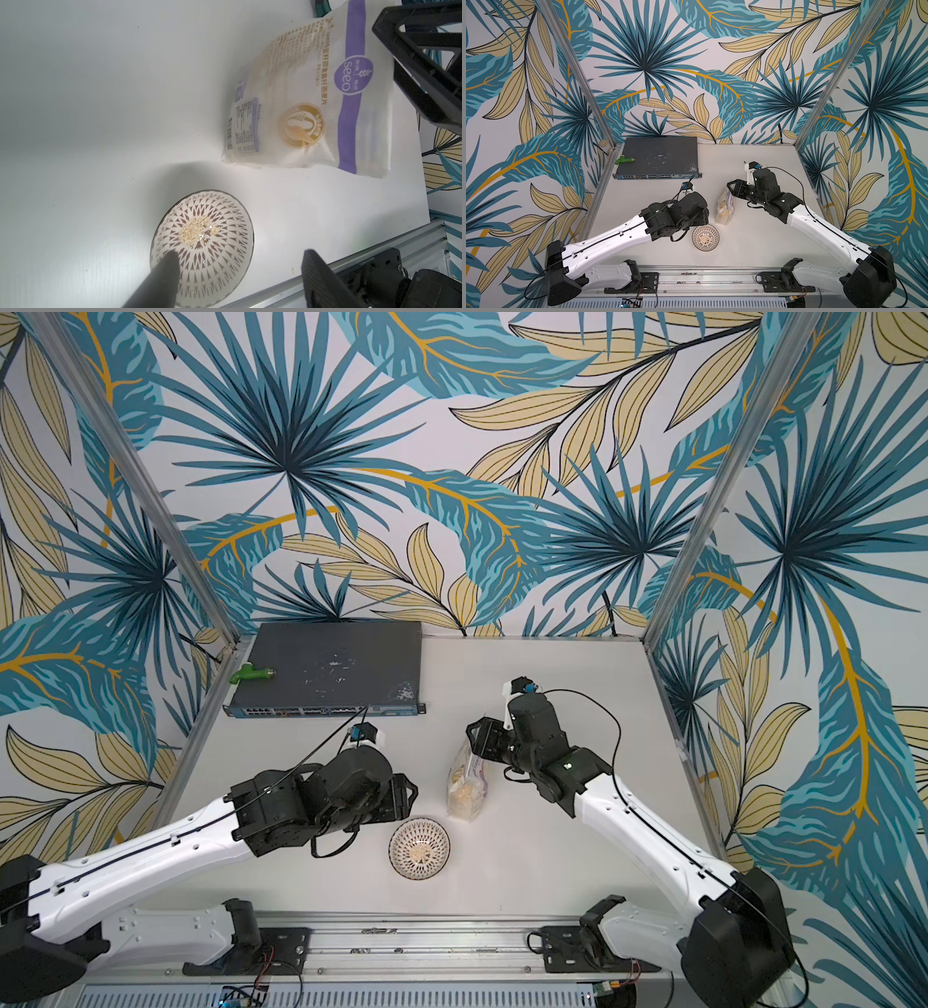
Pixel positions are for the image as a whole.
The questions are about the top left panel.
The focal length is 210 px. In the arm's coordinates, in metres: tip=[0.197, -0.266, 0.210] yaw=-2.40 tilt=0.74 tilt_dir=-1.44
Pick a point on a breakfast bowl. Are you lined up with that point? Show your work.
Breakfast bowl: at (233, 255)
Going straight down, the gripper lands at: (176, 205)
Gap right in the picture ≈ 0.074 m
Gap up in the picture ≈ -0.065 m
Picture right, in the arm's axes = (cos(yaw), sin(yaw)) = (cos(-2.40), sin(-2.40)) = (-0.737, -0.675)
Picture up, in the arm's axes = (-sin(yaw), cos(yaw)) = (0.675, -0.737)
Move = gap right * picture right + gap up * picture up = 0.074 * (-0.737, -0.675) + (-0.065) * (0.675, -0.737) = (-0.098, -0.002) m
New position = tip + move = (0.197, -0.266) + (-0.098, -0.002) = (0.099, -0.268) m
Distance to move = sqrt((-0.098)^2 + (-0.002)^2) = 0.098 m
Lined up (within 0.02 m)? 0.098 >= 0.02, so no
